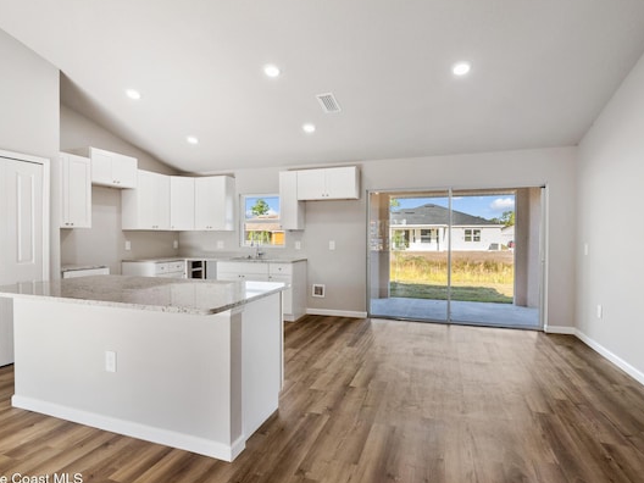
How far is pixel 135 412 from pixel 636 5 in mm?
4500

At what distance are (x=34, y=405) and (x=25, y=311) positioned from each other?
0.66m

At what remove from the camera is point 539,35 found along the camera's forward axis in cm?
309

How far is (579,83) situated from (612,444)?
3.17 metres

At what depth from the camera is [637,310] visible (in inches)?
134

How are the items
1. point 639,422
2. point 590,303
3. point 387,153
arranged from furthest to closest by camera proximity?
1. point 387,153
2. point 590,303
3. point 639,422

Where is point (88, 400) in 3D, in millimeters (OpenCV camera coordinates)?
(-1528, 1039, 2374)

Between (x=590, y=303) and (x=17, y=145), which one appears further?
(x=590, y=303)

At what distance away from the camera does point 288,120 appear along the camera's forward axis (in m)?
4.57

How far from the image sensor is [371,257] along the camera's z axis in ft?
18.7

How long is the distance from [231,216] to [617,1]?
5.11 meters

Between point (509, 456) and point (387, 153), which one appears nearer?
point (509, 456)

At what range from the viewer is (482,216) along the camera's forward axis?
5637 mm

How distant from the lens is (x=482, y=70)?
139 inches

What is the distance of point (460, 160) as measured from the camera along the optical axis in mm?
5295

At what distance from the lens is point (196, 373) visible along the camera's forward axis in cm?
210

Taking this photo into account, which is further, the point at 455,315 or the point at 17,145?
the point at 455,315

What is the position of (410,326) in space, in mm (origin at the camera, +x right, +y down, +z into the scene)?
(1204, 1161, 5165)

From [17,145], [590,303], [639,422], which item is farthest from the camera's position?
[590,303]

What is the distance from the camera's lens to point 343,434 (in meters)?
2.34

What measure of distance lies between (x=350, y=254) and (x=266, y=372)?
11.2ft

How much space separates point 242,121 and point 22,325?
317cm

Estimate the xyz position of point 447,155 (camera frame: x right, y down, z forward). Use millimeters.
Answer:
(1749, -1210, 5324)
